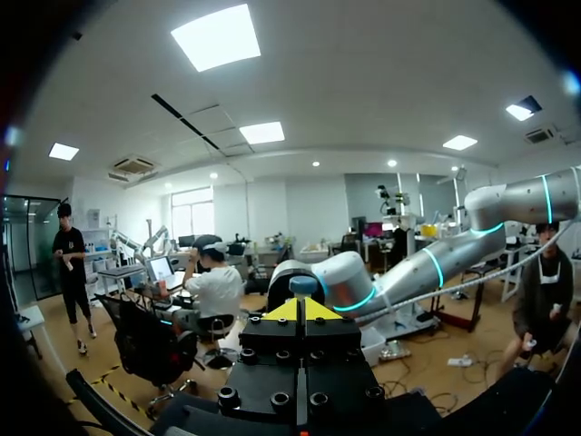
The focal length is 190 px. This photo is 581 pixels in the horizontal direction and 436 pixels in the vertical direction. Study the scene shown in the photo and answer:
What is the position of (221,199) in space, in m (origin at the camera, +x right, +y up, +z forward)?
(-2.119, 0.755, 4.872)

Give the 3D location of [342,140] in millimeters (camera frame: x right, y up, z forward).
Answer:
(754, 1525, 3083)

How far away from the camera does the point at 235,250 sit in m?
2.678

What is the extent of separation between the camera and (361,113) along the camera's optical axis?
7.168ft

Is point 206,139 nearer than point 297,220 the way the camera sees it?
Yes

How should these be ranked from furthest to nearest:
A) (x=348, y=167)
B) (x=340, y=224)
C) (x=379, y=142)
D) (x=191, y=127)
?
(x=340, y=224)
(x=348, y=167)
(x=379, y=142)
(x=191, y=127)

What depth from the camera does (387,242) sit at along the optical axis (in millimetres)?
4228

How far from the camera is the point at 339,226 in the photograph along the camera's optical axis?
4.997 metres

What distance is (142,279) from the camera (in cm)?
299.5

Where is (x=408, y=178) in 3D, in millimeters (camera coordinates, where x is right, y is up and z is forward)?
(3269, 1474, 5041)

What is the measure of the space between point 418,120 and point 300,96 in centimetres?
181.3

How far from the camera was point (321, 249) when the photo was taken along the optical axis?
11.259 feet

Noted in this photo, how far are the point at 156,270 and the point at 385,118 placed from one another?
3397 mm

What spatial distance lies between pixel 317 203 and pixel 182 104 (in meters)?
3.947

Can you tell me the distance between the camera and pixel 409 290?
337 millimetres

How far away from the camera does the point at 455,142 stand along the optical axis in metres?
2.563

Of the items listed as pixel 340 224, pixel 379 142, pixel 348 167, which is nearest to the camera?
pixel 379 142

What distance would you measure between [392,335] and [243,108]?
9.661 ft

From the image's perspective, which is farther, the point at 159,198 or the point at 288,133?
the point at 159,198

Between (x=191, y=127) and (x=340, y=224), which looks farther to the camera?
(x=340, y=224)

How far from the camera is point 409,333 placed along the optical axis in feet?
4.955

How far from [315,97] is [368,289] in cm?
217.0

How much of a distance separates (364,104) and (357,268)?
92.94 inches
